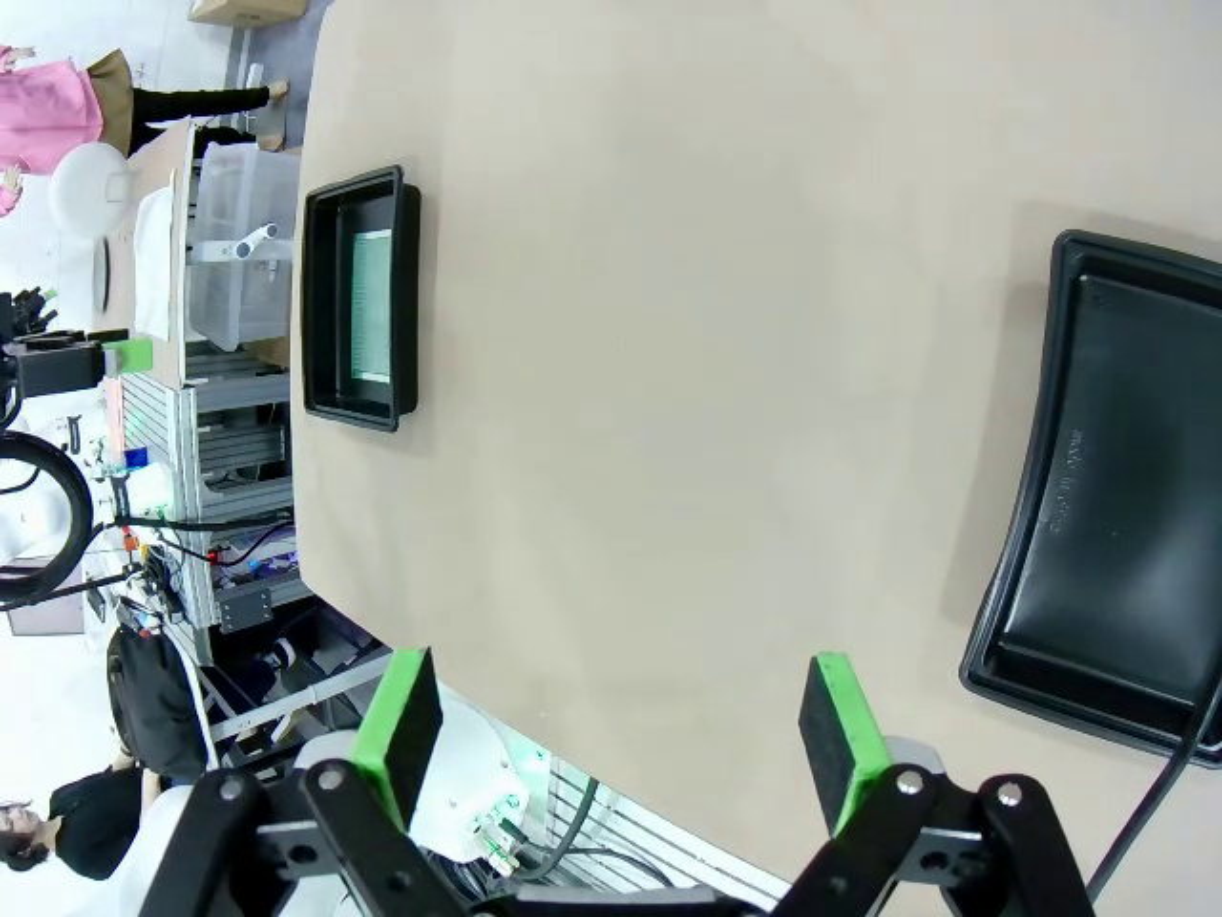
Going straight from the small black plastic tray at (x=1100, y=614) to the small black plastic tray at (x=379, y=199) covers 54.0 centimetres.
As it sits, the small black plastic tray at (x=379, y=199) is 3.1 centimetres tall.
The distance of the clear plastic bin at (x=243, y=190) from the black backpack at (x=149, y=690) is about 123.4 centimetres.
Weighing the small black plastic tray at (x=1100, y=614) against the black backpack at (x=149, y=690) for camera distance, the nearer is the small black plastic tray.
